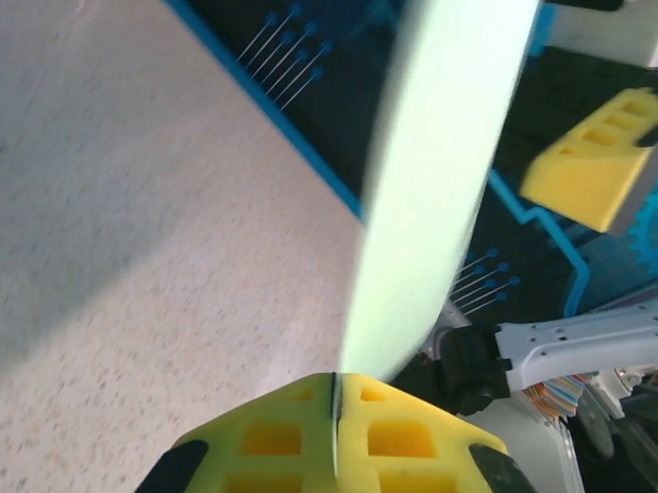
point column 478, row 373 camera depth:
451mm
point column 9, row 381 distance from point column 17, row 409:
19mm
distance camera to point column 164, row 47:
570mm
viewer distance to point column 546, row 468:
802mm
